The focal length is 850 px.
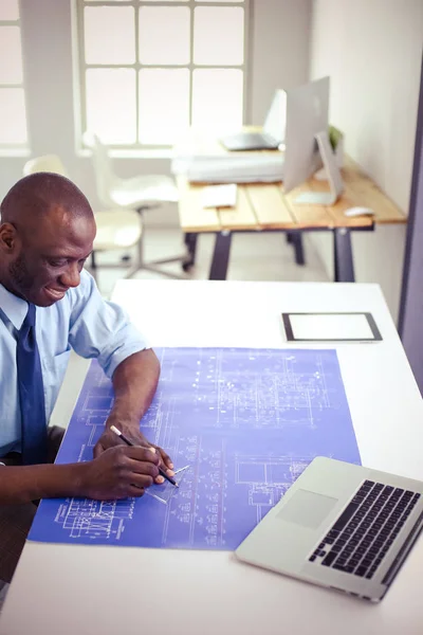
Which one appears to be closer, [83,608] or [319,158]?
[83,608]

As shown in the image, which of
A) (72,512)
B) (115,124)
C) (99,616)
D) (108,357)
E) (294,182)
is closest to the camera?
(99,616)

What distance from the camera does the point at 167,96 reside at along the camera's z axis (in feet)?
14.1

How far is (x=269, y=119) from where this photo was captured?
432 centimetres

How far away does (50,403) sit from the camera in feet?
6.44

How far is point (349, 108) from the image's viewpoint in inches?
166

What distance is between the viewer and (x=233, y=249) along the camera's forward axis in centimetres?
513

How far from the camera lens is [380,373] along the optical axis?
76.0 inches

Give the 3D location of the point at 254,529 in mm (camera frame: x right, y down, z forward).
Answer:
(70, 344, 1373)

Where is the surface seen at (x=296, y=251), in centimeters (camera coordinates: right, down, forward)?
(49, -38, 486)

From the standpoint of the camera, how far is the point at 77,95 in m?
4.46

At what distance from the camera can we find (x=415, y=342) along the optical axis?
3.27 meters

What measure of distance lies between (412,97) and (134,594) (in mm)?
2432

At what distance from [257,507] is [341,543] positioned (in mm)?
164

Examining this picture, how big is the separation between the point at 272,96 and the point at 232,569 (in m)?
3.51

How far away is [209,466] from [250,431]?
0.15m

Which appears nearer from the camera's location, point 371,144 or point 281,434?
point 281,434

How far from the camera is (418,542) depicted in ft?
4.49

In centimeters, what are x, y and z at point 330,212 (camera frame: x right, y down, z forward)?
(47, -42, 334)

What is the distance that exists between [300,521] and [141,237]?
9.87ft

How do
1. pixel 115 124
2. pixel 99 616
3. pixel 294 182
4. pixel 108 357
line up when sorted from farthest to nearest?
pixel 115 124
pixel 294 182
pixel 108 357
pixel 99 616

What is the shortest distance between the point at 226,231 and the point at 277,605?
2122 mm

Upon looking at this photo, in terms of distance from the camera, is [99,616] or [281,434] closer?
[99,616]
